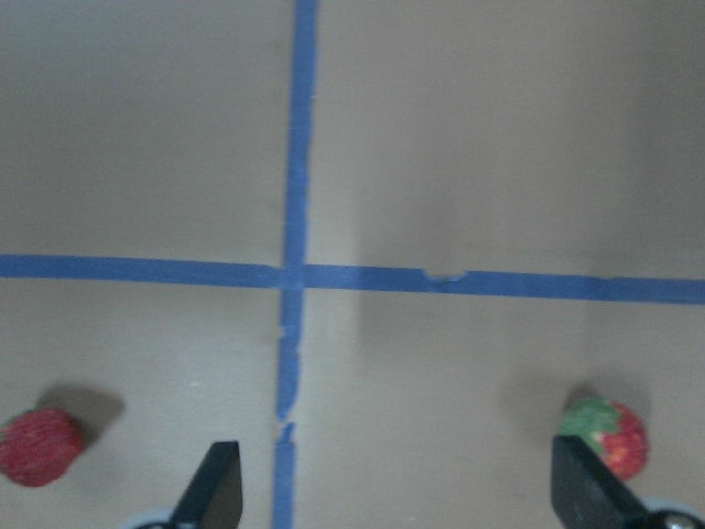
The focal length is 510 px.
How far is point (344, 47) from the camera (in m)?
0.197
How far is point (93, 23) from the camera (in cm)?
20.2
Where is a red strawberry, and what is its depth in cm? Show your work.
Position in the image: (40, 441)
Endpoints: (41, 409), (41, 485)
Span in pixels = 485 − 409 = 76 px
Real span ≈ 3.0 cm
Depth = focal length × real span ÷ span in pixels = 510 × 3.0 ÷ 76 = 20.1 cm
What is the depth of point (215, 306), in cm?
21.3
